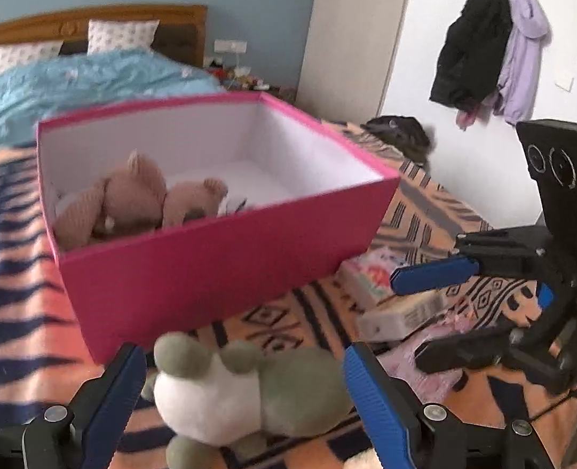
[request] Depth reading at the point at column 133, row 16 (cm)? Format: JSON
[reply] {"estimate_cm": 151.6}
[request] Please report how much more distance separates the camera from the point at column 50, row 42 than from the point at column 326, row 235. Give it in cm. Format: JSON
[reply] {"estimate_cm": 99.4}
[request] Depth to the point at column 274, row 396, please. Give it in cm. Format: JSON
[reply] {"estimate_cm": 16.2}
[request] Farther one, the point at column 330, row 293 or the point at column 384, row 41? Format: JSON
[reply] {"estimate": "point at column 384, row 41"}
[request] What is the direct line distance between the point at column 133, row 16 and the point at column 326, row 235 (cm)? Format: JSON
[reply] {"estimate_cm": 206.0}
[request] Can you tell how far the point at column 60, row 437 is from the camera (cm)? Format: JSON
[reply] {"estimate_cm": 5.1}
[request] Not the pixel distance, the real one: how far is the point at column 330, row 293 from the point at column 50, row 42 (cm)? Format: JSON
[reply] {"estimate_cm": 201.6}
